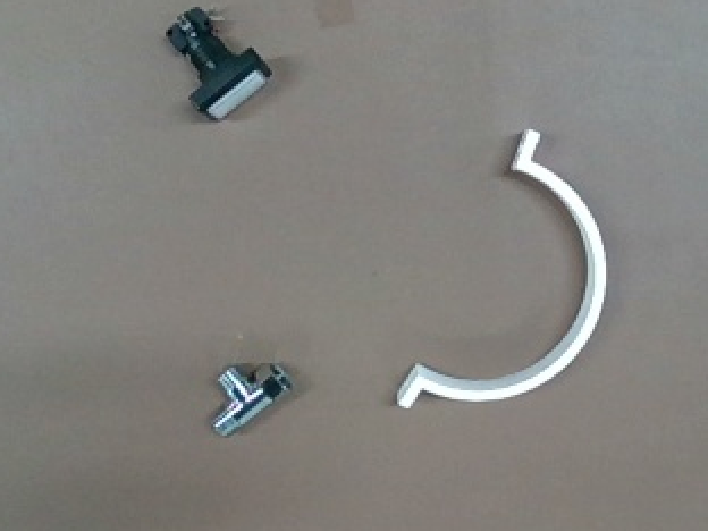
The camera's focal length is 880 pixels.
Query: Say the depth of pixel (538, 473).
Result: approx. 59.5 cm
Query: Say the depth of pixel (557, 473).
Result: approx. 59.4 cm
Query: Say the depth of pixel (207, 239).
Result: approx. 58.7 cm
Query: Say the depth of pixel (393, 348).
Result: approx. 58.9 cm
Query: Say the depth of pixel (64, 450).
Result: approx. 60.5 cm
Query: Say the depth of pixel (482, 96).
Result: approx. 57.1 cm
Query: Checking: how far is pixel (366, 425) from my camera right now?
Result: approx. 59.6 cm
